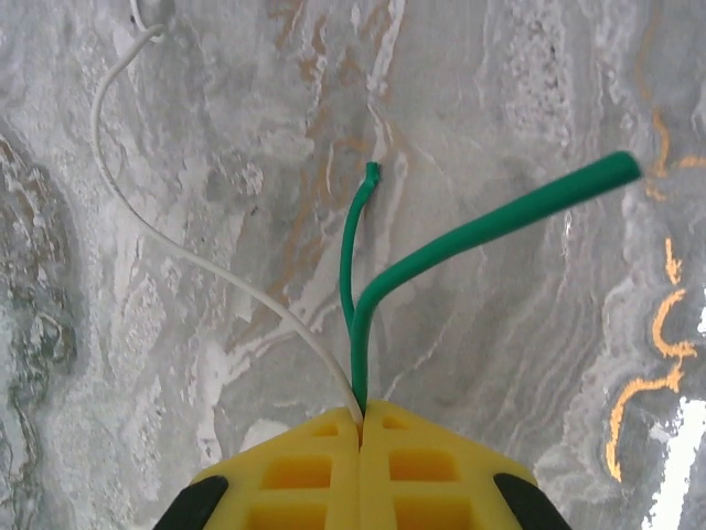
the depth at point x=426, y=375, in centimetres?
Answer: 11.8 centimetres
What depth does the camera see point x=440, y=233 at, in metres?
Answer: 0.113 metres
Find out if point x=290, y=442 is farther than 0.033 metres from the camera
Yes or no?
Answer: yes
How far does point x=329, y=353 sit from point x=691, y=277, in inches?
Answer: 3.6 inches
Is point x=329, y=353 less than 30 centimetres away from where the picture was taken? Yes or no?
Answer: yes
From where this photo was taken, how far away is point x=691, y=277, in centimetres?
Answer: 9.6 centimetres
